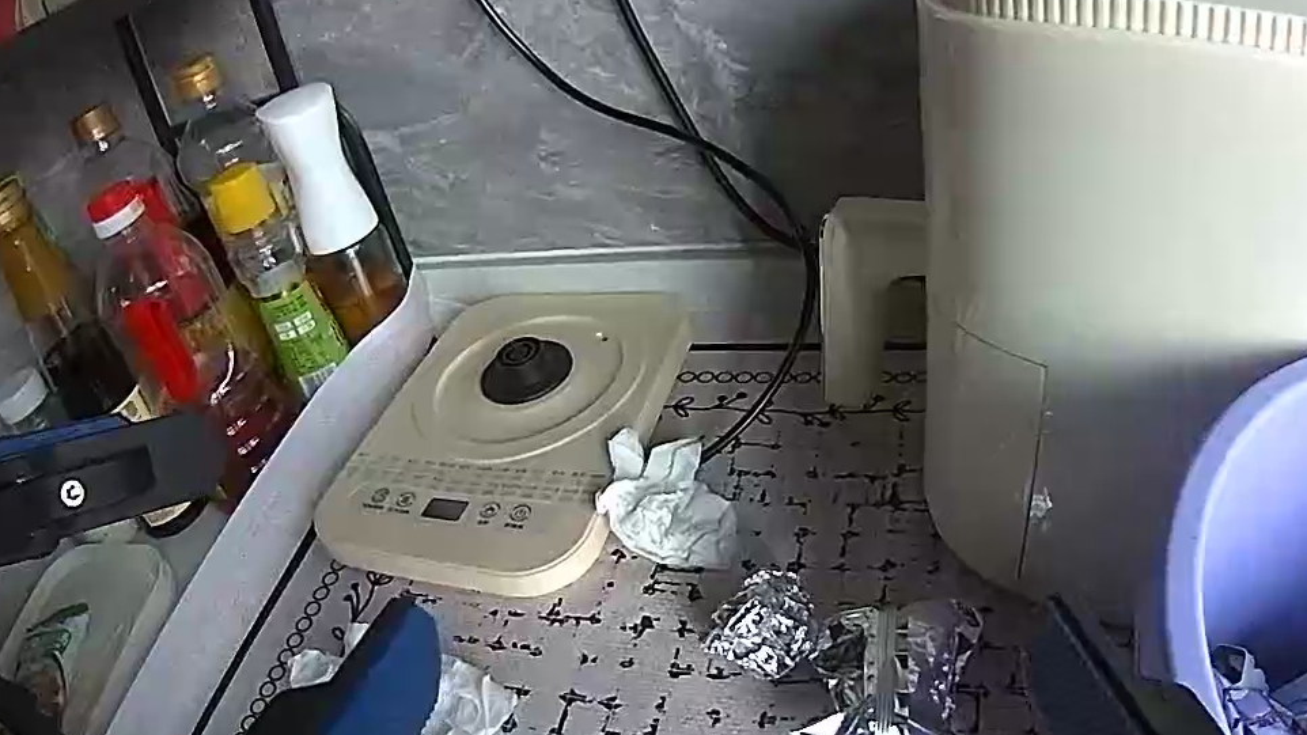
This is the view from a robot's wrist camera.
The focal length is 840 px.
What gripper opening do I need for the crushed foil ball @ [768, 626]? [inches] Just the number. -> 1.7
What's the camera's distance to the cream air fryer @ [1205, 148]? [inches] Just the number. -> 7.3
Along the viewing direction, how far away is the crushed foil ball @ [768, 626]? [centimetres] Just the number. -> 31.5
